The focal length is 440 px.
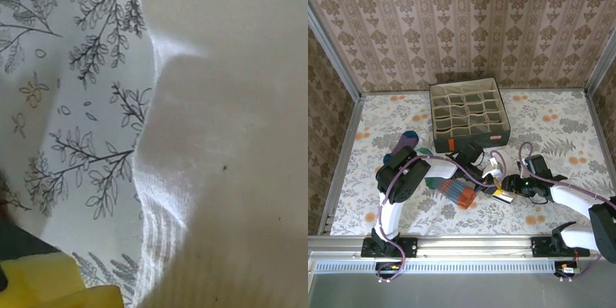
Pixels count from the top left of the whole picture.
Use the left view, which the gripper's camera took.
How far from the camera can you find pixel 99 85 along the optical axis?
0.474 feet

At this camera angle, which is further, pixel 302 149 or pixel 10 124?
pixel 10 124

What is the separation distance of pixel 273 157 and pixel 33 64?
10.7cm

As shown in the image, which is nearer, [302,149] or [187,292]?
[302,149]

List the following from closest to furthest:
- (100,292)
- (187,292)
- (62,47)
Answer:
1. (100,292)
2. (187,292)
3. (62,47)

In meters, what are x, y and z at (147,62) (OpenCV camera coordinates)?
(-0.002, -0.026, 0.128)

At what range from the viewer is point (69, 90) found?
0.156m

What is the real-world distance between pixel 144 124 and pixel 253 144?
3.5 cm

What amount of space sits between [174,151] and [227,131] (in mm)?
16

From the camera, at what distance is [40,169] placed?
17.9 centimetres

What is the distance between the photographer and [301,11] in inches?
3.47

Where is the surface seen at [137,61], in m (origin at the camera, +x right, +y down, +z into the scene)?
(-0.005, -0.027, 0.130)

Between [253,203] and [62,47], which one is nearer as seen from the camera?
[253,203]

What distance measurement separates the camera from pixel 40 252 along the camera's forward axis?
0.117 m

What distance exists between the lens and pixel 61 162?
16.7 centimetres

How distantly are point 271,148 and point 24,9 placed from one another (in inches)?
4.49

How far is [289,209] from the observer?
0.095 meters

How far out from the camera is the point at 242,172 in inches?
4.02

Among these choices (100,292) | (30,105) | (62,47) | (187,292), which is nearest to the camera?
(100,292)

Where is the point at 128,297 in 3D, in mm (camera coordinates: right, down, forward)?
(-8, 48, 153)

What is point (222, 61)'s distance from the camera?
10.3cm

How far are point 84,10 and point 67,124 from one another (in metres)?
0.040

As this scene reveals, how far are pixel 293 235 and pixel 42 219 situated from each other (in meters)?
0.116
